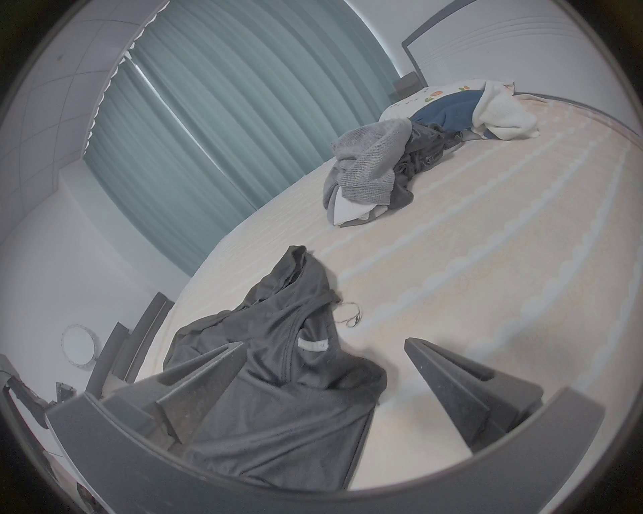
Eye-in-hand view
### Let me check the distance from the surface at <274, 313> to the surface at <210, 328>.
Approximately 8.3 inches.

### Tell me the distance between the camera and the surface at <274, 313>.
Approximately 9.1 inches.

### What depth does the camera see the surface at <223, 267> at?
Approximately 26.0 inches.

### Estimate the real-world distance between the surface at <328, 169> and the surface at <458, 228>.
Approximately 29.7 inches.

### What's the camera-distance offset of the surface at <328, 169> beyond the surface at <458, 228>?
Approximately 24.8 inches.

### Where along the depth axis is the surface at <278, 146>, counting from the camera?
Approximately 49.2 inches.

